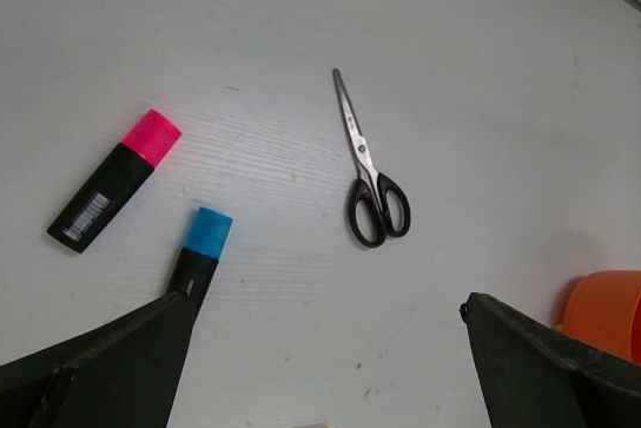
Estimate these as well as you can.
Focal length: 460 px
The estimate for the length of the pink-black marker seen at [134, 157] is 10 cm.
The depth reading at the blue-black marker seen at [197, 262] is 32 cm.
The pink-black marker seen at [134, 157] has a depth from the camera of 30 cm.
